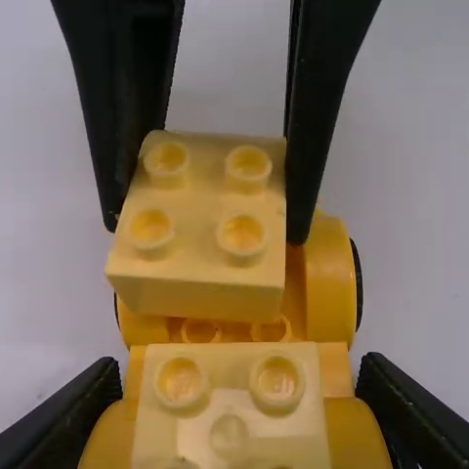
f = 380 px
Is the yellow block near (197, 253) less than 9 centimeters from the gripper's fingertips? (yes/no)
Yes
